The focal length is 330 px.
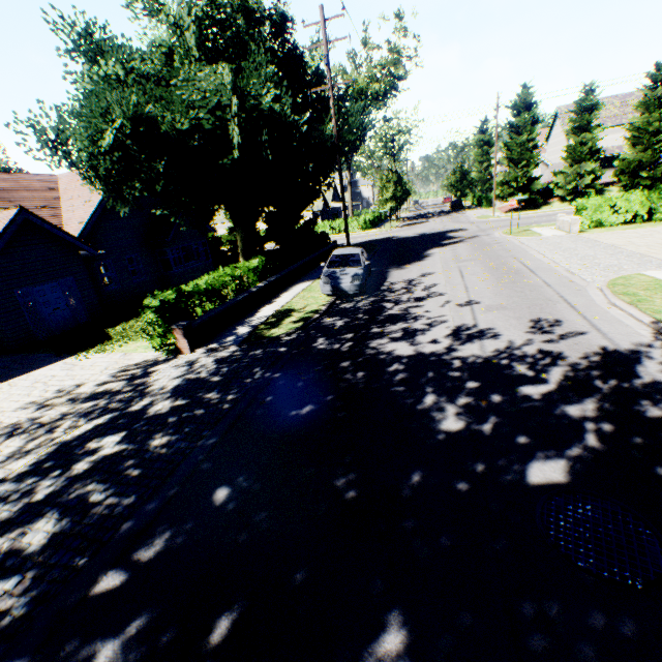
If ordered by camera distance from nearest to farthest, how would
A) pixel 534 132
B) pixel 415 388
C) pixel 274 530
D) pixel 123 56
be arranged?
pixel 274 530
pixel 415 388
pixel 123 56
pixel 534 132

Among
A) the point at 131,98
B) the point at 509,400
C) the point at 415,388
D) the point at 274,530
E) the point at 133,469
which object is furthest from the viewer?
the point at 131,98

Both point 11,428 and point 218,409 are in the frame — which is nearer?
point 218,409

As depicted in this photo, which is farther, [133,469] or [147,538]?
[133,469]

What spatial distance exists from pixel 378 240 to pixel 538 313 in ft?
76.2

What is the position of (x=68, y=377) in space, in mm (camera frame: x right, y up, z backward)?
(-7897, -1386, -9969)

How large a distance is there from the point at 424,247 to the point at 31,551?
77.5ft

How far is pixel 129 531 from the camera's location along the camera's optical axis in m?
4.44

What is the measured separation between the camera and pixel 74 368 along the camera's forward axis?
34.6 feet

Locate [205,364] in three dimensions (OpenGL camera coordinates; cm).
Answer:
(-352, -94, -928)

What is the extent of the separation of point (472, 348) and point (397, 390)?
2592mm

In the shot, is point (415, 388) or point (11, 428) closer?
point (415, 388)

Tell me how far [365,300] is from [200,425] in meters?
8.41

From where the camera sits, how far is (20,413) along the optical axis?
8180 millimetres

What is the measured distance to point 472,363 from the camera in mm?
7391

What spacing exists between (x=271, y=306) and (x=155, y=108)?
954 centimetres

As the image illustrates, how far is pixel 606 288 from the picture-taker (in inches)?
412

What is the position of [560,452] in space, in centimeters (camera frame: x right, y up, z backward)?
(326, -173, -471)

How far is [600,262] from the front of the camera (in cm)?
1349

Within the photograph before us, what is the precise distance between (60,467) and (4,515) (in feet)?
3.25

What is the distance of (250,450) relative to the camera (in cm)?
565

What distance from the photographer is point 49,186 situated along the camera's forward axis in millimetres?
19594

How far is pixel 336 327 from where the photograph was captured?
10734 mm
